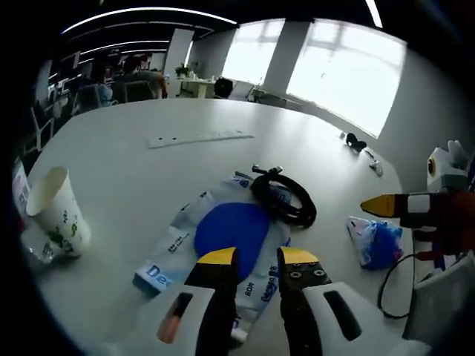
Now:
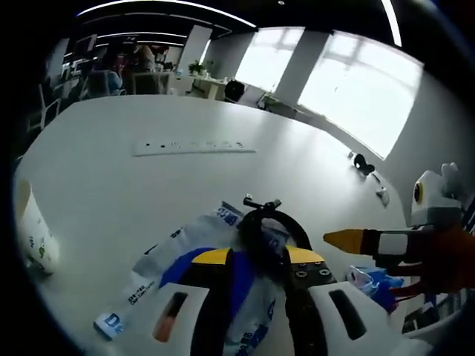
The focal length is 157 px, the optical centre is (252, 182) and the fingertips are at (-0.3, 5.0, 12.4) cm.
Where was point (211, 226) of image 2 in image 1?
[229, 188]
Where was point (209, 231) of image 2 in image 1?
[229, 192]
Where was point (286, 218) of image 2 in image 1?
[288, 181]
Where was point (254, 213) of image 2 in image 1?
[261, 177]
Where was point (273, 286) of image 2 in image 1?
[287, 228]
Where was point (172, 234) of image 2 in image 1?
[200, 195]
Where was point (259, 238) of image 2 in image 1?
[269, 193]
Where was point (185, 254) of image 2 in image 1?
[212, 209]
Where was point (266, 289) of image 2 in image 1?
[281, 231]
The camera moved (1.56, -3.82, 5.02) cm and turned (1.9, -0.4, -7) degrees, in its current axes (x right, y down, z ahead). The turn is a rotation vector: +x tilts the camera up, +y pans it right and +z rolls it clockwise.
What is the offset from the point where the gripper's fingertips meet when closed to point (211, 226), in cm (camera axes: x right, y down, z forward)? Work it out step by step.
Match in image 1: (229, 188)
Lens distortion: small
With the camera's turn undone = (229, 188) rotated by (-1.9, 0.4, 7) degrees = (229, 190)
Shift in y = 190 - 226 = -36 px
Pixels from centre = 190 - 182 = 8 px
Depth = (focal length × move down - pixels from centre × move ahead) / shift = (157 × (-3.82) - 8 × 5.02) / (-36) = (-599.74 - 40.16) / (-36) = -639.9 / (-36) = 17.8 cm
Right of the camera ≈ -4.9 cm
Down from the camera ≈ 5.2 cm
Offset = (right, down, depth) - fingertips = (-4.9, 5.2, 17.8) - (-0.3, 5.0, 12.4) = (-4.6, 0.2, 5.4) cm
Would the fingertips close on that exact spot? no
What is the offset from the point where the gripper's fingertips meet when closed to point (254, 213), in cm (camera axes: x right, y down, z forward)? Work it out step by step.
Match in image 1: (261, 177)
Lens distortion: small
With the camera's turn undone = (261, 177) rotated by (-1.9, 0.4, 7) degrees = (262, 183)
Shift in y = 183 - 213 = -30 px
Pixels from centre = 183 - 182 = 1 px
Depth = (focal length × move down - pixels from centre × move ahead) / shift = (157 × (-3.82) - 1 × 5.02) / (-30) = (-599.74 - 5.02) / (-30) = -604.76 / (-30) = 20.2 cm
Right of the camera = (x - centre x) × depth / focal length = (254 - 252) × 20.2 / 157 = 0.3 cm
Down from the camera = (y - centre y) × depth / focal length = (213 - 182) × 20.2 / 157 = 4.0 cm
Offset = (right, down, depth) - fingertips = (0.3, 4.0, 20.2) - (-0.3, 5.0, 12.4) = (0.6, -1.0, 7.8) cm
Would the fingertips close on that exact spot? no
